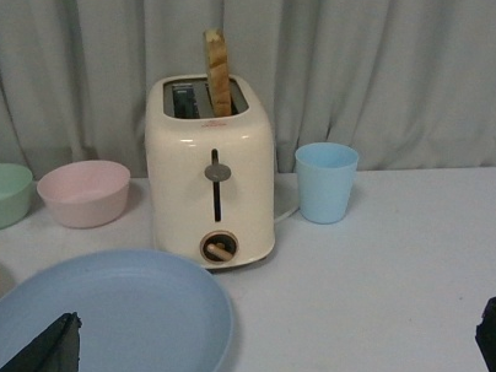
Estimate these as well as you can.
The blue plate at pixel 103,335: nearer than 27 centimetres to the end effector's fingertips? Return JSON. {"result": false}
